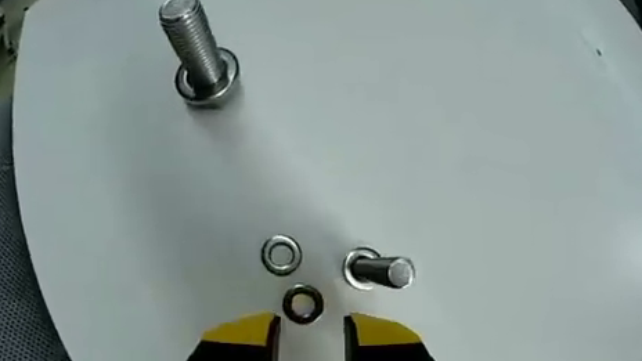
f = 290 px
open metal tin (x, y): Not in this picture.
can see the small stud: Y.
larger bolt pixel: (197,49)
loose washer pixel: (302,304)
